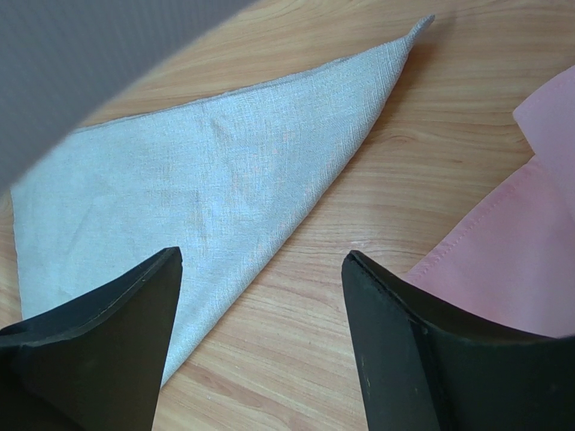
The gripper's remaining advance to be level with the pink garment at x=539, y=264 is 12mm.
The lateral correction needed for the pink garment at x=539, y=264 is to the right.
